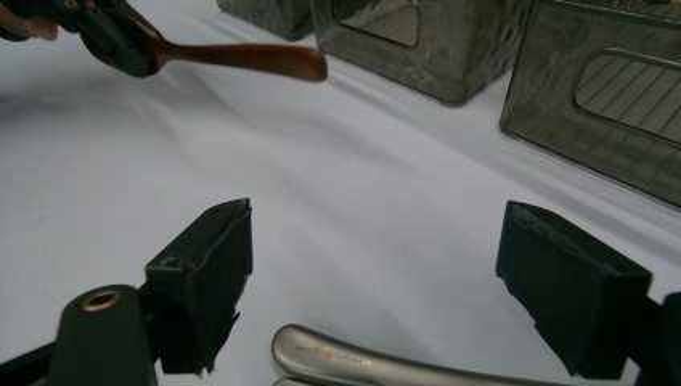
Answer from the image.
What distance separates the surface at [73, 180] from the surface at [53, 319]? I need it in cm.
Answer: 10.4 centimeters
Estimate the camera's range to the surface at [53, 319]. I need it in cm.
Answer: 15.9 centimeters
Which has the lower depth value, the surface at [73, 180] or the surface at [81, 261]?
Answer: the surface at [81, 261]
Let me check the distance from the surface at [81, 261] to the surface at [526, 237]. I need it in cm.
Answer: 20.5 centimeters
